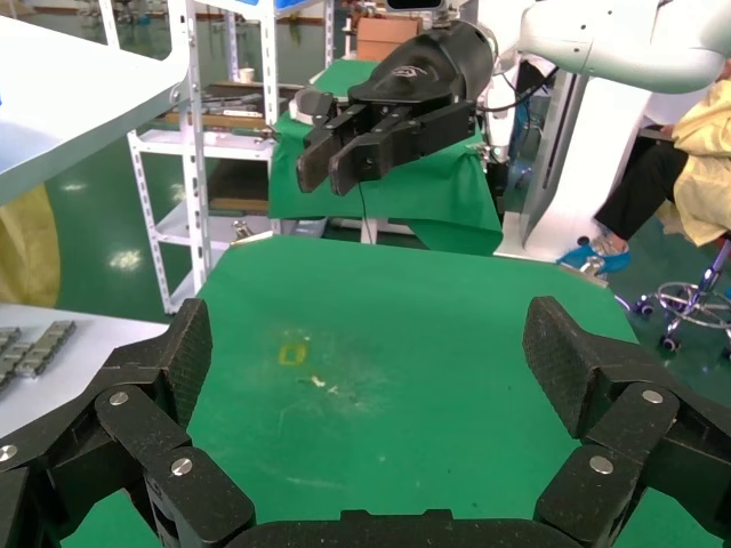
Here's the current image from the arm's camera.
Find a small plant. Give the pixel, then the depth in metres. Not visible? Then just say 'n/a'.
n/a
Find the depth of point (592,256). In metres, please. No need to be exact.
approximately 1.83 m
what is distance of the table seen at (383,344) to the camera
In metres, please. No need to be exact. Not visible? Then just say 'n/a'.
approximately 0.62 m
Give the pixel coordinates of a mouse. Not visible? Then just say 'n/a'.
n/a
